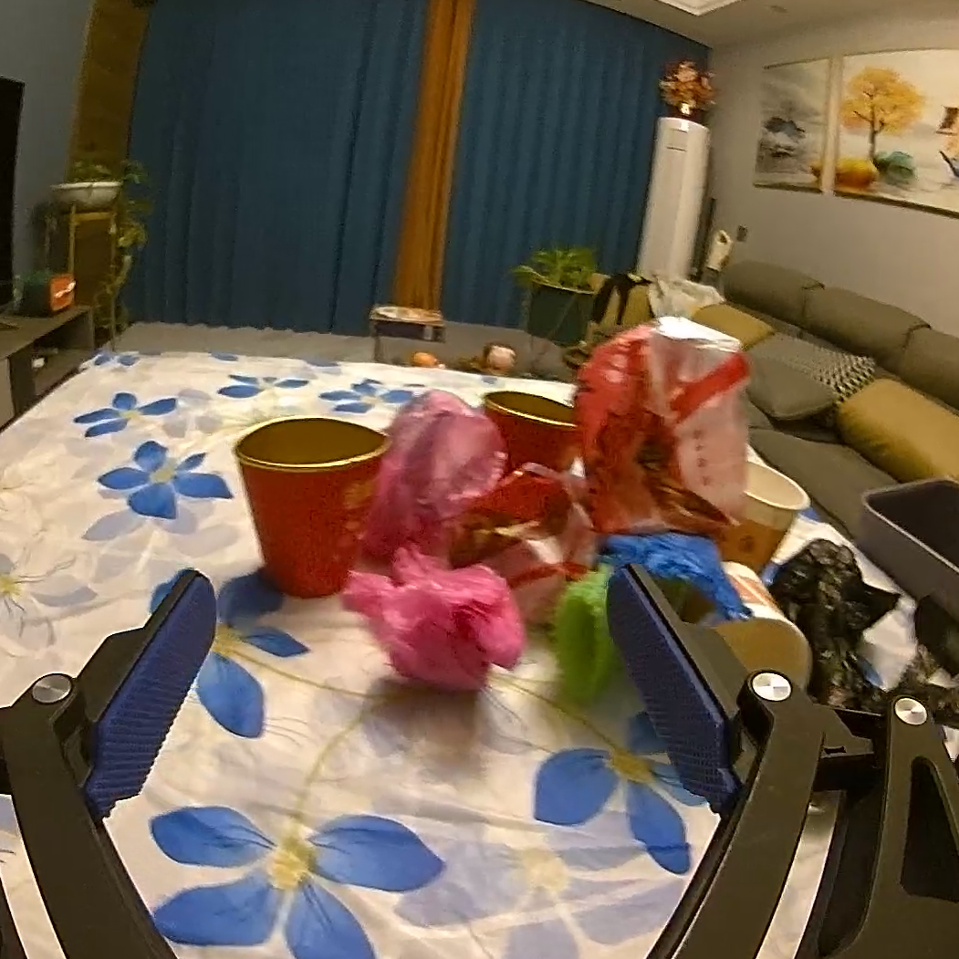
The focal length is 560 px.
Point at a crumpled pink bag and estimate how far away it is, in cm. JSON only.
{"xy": [443, 625], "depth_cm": 22.0}
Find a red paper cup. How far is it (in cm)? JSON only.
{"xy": [310, 515], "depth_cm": 26.5}
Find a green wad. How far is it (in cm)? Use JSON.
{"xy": [584, 643], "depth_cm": 22.6}
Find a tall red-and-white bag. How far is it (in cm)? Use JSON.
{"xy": [657, 433], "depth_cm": 29.9}
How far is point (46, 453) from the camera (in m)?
0.374
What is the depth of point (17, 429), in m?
0.401
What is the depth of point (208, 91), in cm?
261.2
